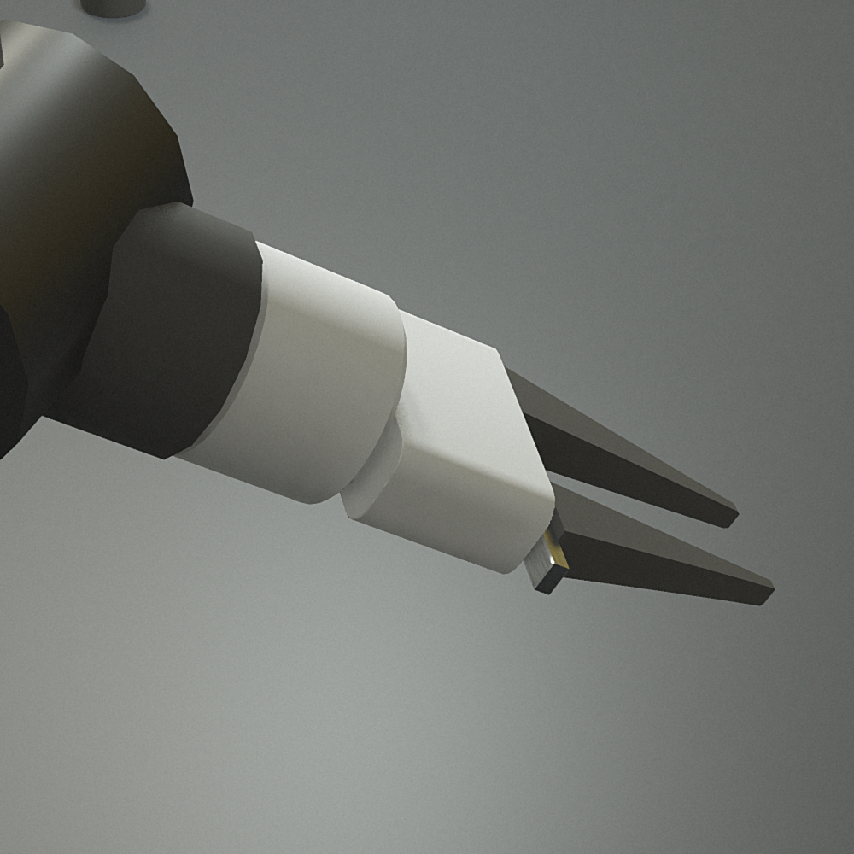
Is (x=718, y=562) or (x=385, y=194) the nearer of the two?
(x=718, y=562)

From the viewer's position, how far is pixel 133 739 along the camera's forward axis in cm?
91.2

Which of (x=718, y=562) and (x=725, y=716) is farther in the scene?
(x=725, y=716)

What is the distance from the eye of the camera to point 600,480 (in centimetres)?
84.0

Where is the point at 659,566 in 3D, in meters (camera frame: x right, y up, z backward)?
(0.066, -0.040, -0.802)

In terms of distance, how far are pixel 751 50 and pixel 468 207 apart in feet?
0.653

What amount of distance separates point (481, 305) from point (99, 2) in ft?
0.958

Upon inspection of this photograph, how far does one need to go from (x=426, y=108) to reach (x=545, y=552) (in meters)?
0.521

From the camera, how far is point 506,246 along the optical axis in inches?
45.86

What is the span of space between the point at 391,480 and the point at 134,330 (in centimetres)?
8.2

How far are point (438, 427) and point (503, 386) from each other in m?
0.049

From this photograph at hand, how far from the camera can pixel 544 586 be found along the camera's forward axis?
76.7 cm

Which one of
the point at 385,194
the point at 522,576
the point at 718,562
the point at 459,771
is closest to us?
the point at 718,562

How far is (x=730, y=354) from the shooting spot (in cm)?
110.6

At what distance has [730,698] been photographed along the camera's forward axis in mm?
940

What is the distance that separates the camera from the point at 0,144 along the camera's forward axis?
69.2cm

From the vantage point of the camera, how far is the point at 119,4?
131.1 centimetres

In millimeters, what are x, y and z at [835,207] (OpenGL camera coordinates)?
(174, 93, -1200)

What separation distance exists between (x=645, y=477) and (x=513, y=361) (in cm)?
25.8

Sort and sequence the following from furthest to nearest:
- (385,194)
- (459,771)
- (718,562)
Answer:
(385,194)
(459,771)
(718,562)

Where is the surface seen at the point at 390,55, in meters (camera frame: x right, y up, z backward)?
(-0.017, 0.171, -1.295)

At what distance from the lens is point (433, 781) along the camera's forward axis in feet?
2.958
